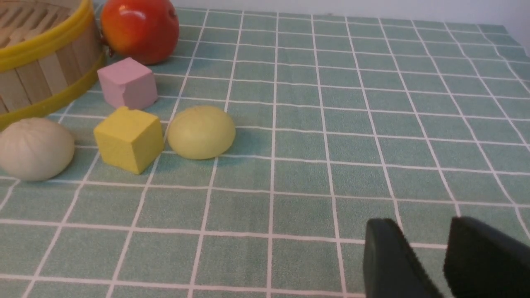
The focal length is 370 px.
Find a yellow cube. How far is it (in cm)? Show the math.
Location: (127, 133)
Endpoints: (96, 127), (162, 150)
Size in the image = √((162 - 96)² + (150 - 127)²) = 70 px
Actual size ≈ 5.4 cm
Depth = focal length · actual size / size in the image = 370 · 5.4 / 70 = 28.5 cm
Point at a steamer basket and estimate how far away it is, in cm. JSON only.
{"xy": [52, 54], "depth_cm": 33.1}
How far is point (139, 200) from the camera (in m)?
0.284
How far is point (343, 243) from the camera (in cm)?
26.6
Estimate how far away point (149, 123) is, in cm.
29.5
